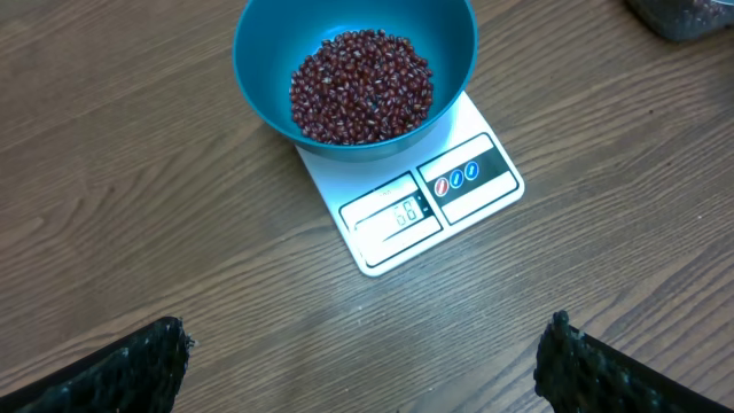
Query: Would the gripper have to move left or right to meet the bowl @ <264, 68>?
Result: Left.
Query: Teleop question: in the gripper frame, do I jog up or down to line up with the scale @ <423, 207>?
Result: Down.
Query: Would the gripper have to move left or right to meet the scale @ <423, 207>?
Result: Right.
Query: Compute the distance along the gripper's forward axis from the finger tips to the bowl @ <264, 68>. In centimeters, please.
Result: 23.2 centimeters.
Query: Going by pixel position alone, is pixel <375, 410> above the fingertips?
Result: No.
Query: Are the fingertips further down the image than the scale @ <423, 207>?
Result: Yes.
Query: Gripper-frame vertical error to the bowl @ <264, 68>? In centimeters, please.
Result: Up by 4.2 centimeters.
